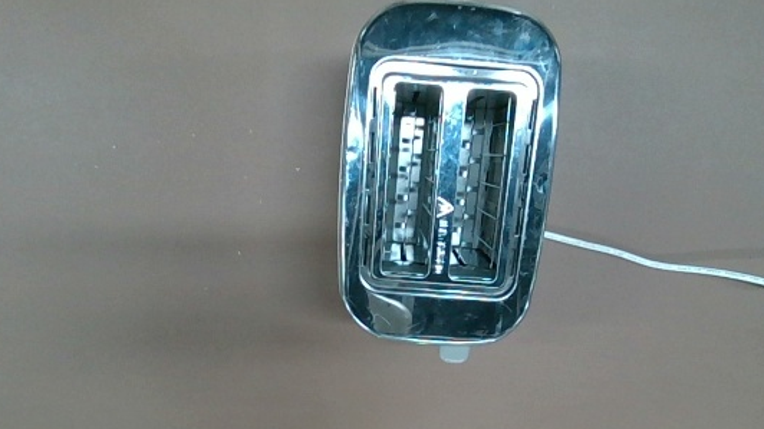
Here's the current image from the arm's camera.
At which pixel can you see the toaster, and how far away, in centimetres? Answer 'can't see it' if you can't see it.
[450, 175], 40.6 cm

